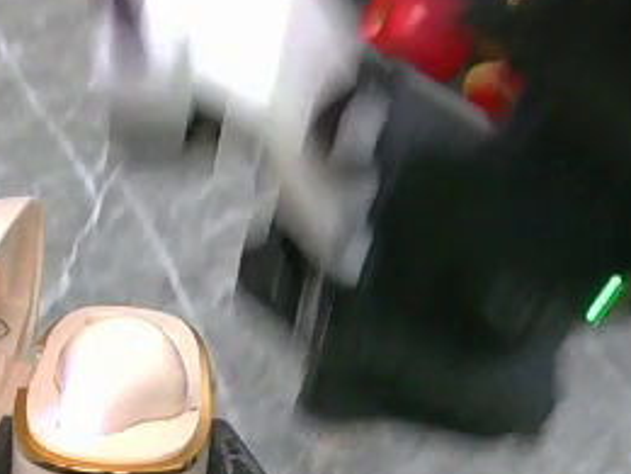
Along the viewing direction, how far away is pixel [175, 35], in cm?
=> The depth is 19.7 cm.
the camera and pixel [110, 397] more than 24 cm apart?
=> No.
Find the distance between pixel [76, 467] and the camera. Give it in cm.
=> Somewhere near 9.3 cm.
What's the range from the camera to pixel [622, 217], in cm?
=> Pixel [622, 217] sits about 21.1 cm away.
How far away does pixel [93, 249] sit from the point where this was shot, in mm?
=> 504 mm, roughly.
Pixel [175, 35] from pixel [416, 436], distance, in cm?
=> That's roughly 32.2 cm.
